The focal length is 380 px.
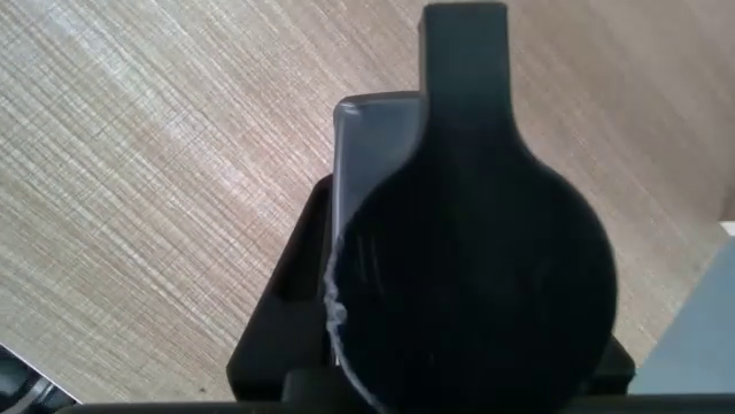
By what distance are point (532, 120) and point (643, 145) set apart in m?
0.094

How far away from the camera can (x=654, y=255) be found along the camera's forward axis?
26.5cm

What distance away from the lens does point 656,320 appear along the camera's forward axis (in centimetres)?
26.4

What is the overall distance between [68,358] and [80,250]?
0.171ft

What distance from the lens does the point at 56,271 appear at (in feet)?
0.577

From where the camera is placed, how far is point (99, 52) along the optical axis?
18.3cm

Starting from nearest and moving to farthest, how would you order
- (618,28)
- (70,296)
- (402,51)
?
(70,296) < (402,51) < (618,28)

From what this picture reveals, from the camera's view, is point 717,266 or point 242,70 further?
point 717,266

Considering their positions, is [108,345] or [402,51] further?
[402,51]

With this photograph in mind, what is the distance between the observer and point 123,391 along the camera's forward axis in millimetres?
182

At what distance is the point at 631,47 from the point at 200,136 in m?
0.297

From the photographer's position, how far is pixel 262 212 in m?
0.200

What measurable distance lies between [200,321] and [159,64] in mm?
134

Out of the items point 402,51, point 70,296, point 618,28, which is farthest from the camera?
point 618,28

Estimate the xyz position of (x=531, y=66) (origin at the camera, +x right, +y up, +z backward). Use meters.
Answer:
(0.107, 0.092, -0.245)

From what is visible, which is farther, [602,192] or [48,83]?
[602,192]

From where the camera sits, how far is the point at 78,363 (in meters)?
0.178

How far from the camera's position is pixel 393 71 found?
221mm

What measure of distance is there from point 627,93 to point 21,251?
1.226 ft

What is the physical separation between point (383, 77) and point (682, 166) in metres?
0.234

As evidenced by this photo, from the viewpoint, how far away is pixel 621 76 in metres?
0.264

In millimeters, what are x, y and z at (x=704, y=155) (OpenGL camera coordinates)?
(252, 37, -280)

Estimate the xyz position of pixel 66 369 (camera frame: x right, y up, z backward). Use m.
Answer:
(-0.146, -0.079, -0.176)
